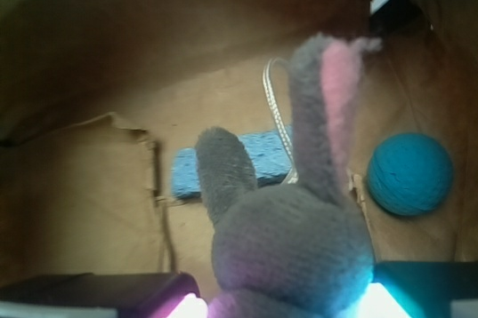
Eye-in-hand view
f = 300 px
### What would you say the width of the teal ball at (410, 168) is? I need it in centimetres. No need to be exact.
4

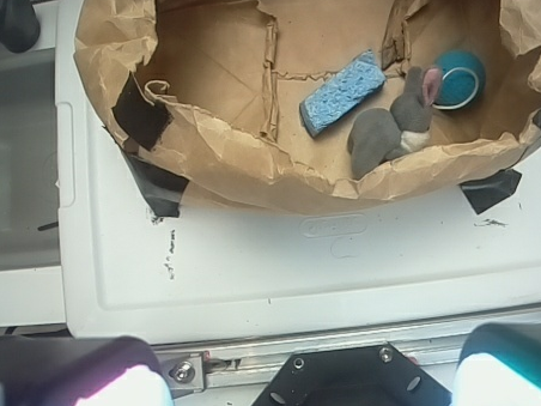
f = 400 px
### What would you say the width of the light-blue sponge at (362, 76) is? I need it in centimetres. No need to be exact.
3

